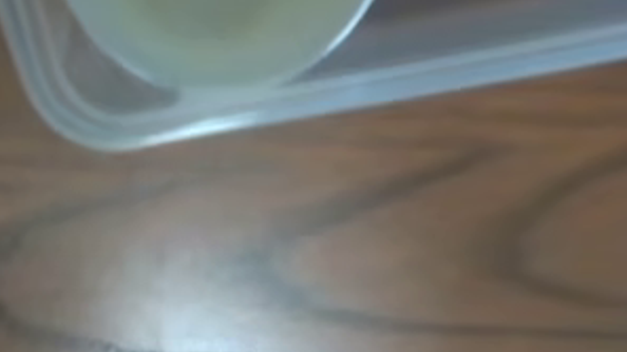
> How far is it from the point at (106, 306) over to the point at (393, 241)? Use metres.
Roughly 0.114 m.
> Would you say the point at (615, 315) sits under 0.1 m away from the camera? Yes or no?
No.
> Is it the point at (590, 323) or the point at (106, 306) that's farther from the camera?
The point at (590, 323).
> How far away does the point at (393, 241) sit from the point where this was shot? Use metres.
Roughly 0.274 m.
